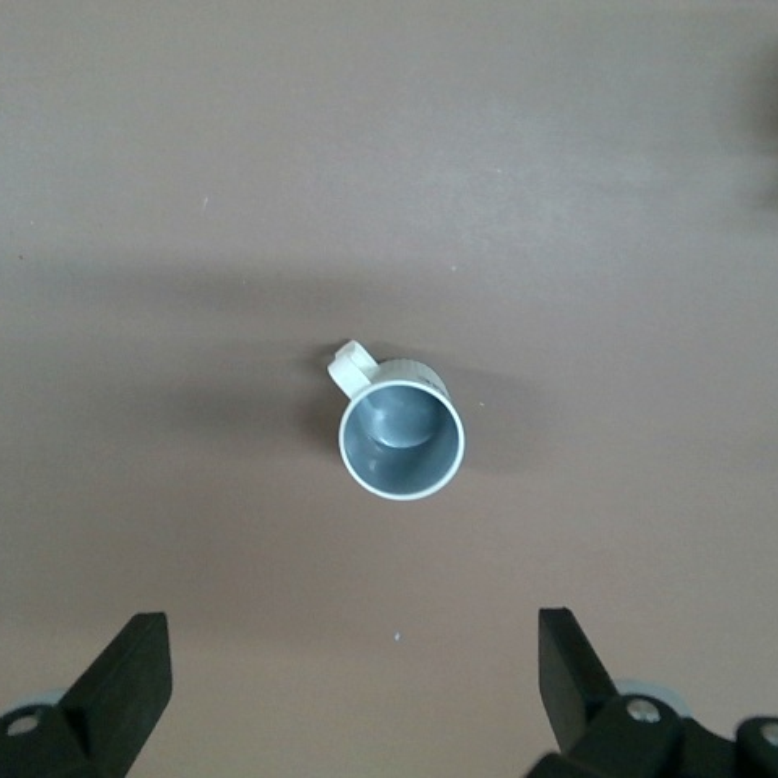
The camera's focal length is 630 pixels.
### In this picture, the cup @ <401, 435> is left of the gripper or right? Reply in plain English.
Right, I think.

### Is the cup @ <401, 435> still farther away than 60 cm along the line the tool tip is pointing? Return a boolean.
false

